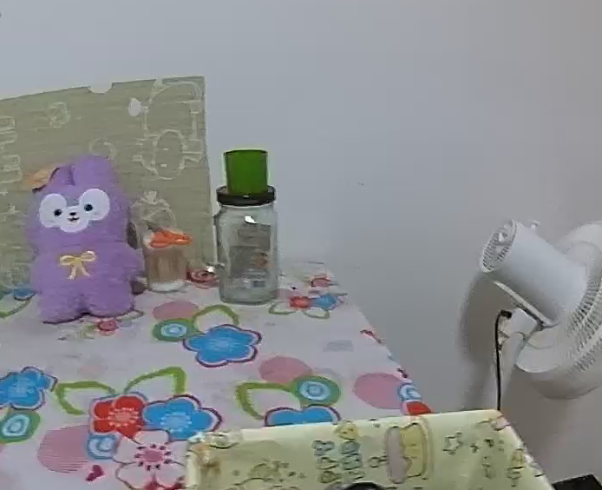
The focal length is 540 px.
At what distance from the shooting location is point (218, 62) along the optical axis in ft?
2.317

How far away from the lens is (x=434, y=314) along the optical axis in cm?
91.1

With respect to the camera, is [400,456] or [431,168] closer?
[400,456]

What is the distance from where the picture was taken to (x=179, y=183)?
0.741 meters

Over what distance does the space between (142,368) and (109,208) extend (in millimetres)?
232

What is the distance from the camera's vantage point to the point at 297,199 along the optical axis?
2.596ft

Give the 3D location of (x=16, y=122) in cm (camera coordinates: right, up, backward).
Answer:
(-37.3, 18.8, -65.1)

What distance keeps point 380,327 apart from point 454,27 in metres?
0.508

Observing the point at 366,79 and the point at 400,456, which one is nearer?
the point at 400,456

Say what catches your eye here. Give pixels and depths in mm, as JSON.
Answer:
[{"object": "flowered cloth", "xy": [77, 390], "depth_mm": 467}, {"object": "white floor fan", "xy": [572, 303], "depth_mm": 729}, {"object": "purple plush rabbit toy", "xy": [77, 242], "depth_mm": 606}, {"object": "green cap", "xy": [246, 170], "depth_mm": 626}]

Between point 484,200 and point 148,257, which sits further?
point 484,200

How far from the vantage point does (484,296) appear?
92.8 cm

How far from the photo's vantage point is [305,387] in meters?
0.496

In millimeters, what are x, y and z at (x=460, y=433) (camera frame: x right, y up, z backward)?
(102, -107, -303)

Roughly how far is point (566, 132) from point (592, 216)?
0.174m

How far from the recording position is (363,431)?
11.39 inches

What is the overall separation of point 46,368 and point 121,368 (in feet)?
0.273

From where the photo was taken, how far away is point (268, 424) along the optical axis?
43.6 centimetres
